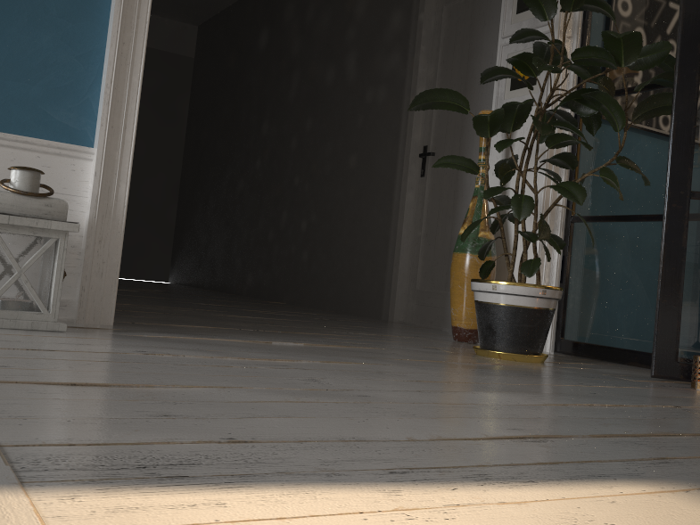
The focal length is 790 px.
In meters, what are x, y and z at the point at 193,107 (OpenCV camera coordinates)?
(-1.79, -1.77, 8.89)

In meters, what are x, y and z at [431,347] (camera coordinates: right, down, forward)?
(0.33, 0.35, 3.25)

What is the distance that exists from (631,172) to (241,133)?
478cm

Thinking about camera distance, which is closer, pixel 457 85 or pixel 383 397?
pixel 383 397

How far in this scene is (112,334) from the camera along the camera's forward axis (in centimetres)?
239

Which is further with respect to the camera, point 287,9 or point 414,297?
point 287,9

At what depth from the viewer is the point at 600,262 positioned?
3602 millimetres

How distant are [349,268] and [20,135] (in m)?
3.32

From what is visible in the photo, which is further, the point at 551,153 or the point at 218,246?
the point at 218,246

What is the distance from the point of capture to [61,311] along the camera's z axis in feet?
8.63

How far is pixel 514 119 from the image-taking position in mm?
3140

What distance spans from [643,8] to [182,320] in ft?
8.07

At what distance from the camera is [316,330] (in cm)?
355

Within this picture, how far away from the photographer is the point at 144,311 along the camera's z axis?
11.8 ft

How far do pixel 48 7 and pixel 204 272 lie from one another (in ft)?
18.3

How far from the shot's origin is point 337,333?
3.46 metres

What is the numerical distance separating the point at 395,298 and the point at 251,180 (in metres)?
2.60

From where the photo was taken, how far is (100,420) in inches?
44.8

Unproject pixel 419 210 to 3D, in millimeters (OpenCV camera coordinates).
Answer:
(455, -340, 5172)

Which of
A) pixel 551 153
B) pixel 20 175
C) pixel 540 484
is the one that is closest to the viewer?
pixel 540 484

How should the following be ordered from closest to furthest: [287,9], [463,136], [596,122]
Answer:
1. [596,122]
2. [463,136]
3. [287,9]

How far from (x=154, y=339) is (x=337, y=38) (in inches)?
168

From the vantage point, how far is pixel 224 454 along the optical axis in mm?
1021
